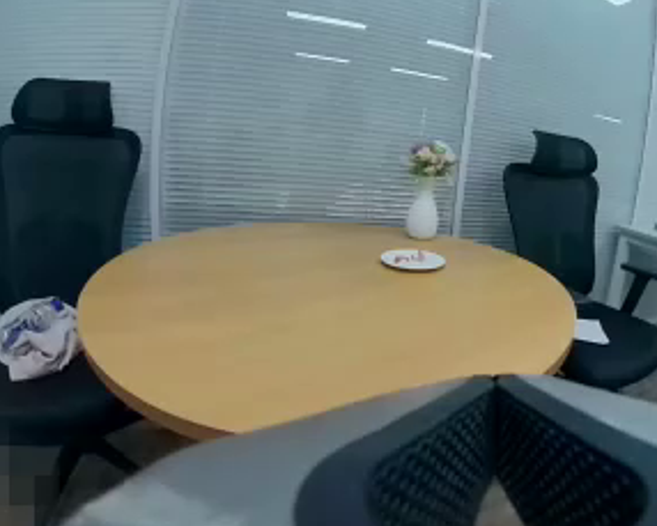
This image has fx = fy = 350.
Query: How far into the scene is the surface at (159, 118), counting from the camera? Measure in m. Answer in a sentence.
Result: Seen from the camera, the surface at (159, 118) lies at a depth of 1.109 metres.
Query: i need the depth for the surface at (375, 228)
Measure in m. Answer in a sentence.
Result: Seen from the camera, the surface at (375, 228) lies at a depth of 1.110 metres.
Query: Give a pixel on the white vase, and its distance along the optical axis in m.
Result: (421, 214), 1.003 metres
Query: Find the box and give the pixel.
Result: I can't spot any box.
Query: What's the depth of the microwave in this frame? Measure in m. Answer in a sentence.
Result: There isn't a microwave in this view.
